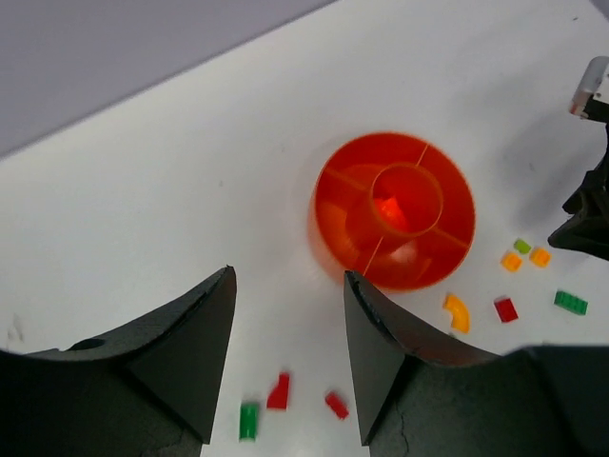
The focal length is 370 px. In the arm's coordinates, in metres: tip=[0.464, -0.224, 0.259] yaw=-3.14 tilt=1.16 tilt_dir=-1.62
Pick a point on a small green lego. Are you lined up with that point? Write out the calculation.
Small green lego: pixel (565, 300)
Spot straight below the gripper: (273, 311)
Offset right in the picture ≈ 0.329 m
Offset up in the picture ≈ 0.017 m
Picture right, in the arm's axes = (cos(yaw), sin(yaw)) = (cos(-3.14), sin(-3.14)) = (-1.000, -0.002)
Picture up, in the arm's axes = (-sin(yaw), cos(yaw)) = (0.002, -1.000)
Move = offset right × picture right + offset up × picture up = 0.329 × (-1.000, -0.002) + 0.017 × (0.002, -1.000) = (-0.329, -0.018) m
Target = tip + move = (0.464, -0.224) + (-0.329, -0.018) = (0.135, -0.242) m
Distance to move = √((-0.329)² + (-0.018)²) = 0.329 m
Lined up (within 0.02 m)? 0.329 ≥ 0.02, so no
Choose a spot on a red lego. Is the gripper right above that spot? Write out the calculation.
Red lego: pixel (504, 305)
Spot straight below the gripper: (273, 311)
Offset right in the picture ≈ 0.255 m
Offset up in the picture ≈ 0.012 m
Picture right, in the arm's axes = (cos(yaw), sin(yaw)) = (cos(-3.14), sin(-3.14)) = (-1.000, -0.002)
Picture up, in the arm's axes = (-sin(yaw), cos(yaw)) = (0.002, -1.000)
Move = offset right × picture right + offset up × picture up = 0.255 × (-1.000, -0.002) + 0.012 × (0.002, -1.000) = (-0.255, -0.013) m
Target = tip + move = (0.464, -0.224) + (-0.255, -0.013) = (0.209, -0.237) m
Distance to move = √((-0.255)² + (-0.013)²) = 0.255 m
Lined up (within 0.02 m)? 0.255 ≥ 0.02, so no
